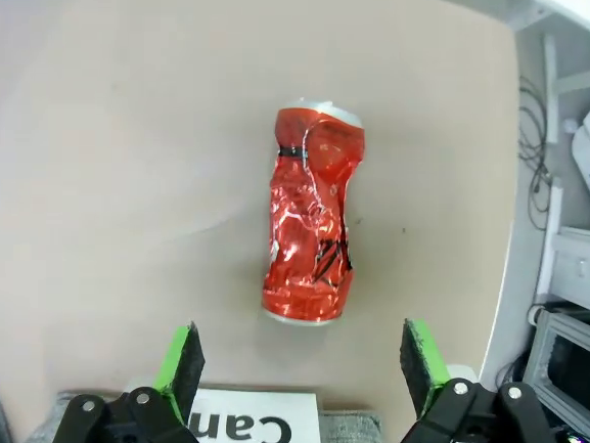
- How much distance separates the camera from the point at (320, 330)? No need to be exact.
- The camera is separated from the point at (320, 330) by 10 in.
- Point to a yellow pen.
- There isn't a yellow pen in this view.
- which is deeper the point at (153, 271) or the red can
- Given the point at (153, 271) and the red can, the farther one from the lens is the point at (153, 271).
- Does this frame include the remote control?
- no
